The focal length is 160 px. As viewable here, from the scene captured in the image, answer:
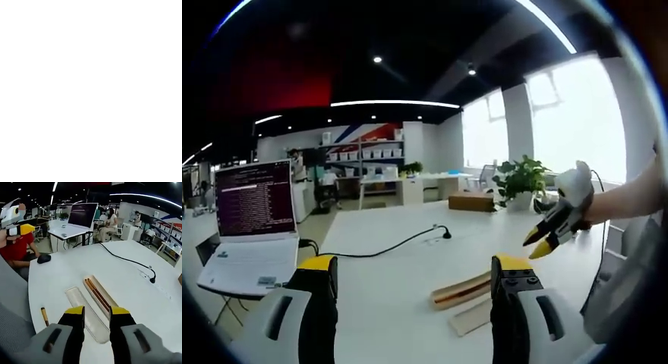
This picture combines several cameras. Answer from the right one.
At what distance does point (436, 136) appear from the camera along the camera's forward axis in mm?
6067

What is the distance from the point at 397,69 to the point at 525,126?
284.0 cm

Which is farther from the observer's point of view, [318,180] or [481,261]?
[318,180]

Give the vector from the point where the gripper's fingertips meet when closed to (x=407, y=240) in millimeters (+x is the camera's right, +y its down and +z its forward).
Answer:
(-57, 155, 456)

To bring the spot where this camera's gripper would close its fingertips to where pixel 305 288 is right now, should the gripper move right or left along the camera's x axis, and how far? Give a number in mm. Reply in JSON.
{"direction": "left", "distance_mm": 60}

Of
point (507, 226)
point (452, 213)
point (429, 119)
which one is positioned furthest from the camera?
point (429, 119)

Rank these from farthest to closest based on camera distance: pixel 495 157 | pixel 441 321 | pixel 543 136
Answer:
1. pixel 495 157
2. pixel 543 136
3. pixel 441 321

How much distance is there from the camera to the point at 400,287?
14.07 inches

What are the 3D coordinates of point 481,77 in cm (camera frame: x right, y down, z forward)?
(129.2, -238.1, 280.1)

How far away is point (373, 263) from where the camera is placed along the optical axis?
0.46m

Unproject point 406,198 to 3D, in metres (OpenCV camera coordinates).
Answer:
(-0.339, 0.262, 3.259)

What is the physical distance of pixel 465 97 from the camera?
12.745 feet

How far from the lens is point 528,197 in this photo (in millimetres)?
843

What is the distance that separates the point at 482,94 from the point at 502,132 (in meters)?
1.24

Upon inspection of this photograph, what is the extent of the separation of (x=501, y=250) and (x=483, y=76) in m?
3.59

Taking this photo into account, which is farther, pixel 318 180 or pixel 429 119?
pixel 429 119

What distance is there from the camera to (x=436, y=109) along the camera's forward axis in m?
5.20

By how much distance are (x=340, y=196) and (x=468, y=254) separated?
5.39m

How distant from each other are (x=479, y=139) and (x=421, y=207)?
355.1 centimetres

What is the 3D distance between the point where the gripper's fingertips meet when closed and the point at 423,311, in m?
0.27

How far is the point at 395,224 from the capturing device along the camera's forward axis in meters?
0.81

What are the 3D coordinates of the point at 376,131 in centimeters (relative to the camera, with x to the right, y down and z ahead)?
(-167.6, -194.6, 534.2)

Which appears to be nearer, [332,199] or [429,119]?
[332,199]

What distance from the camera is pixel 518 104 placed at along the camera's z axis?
250.6cm

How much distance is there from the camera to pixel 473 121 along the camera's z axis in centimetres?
417.4

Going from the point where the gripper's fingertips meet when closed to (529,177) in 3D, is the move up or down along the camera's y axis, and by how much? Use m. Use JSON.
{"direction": "up", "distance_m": 0.102}

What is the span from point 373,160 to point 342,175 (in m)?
1.17
